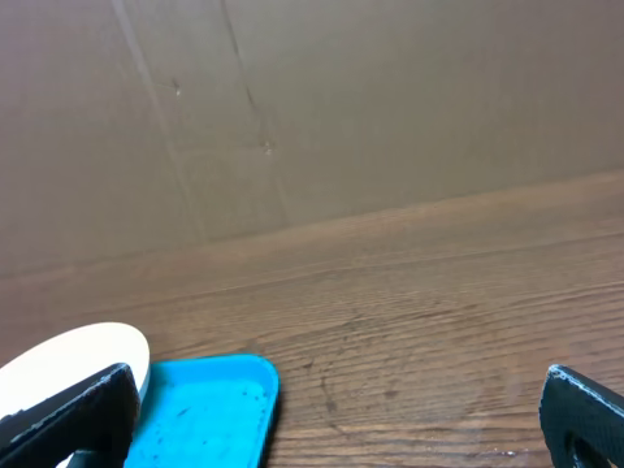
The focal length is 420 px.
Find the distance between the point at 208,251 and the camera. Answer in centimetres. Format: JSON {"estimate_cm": 65.8}
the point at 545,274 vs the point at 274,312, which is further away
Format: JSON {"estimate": "point at 274,312"}
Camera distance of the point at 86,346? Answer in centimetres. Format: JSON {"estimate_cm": 43.5}
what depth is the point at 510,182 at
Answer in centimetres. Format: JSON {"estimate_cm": 57.8}
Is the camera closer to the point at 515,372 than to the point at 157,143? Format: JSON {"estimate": true}
